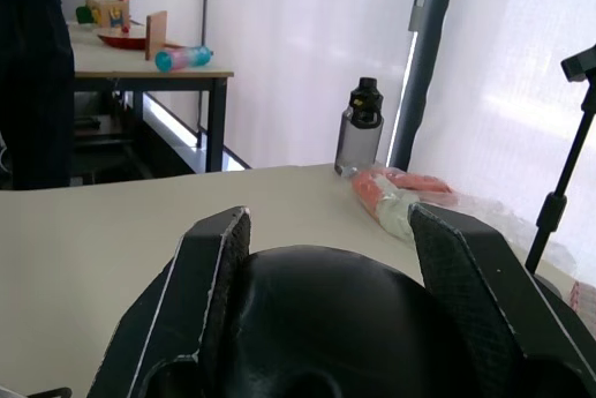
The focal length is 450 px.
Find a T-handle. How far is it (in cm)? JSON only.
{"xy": [344, 369], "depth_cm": 6.1}
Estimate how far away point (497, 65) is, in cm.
92.9
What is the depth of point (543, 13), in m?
0.837
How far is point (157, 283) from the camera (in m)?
0.068
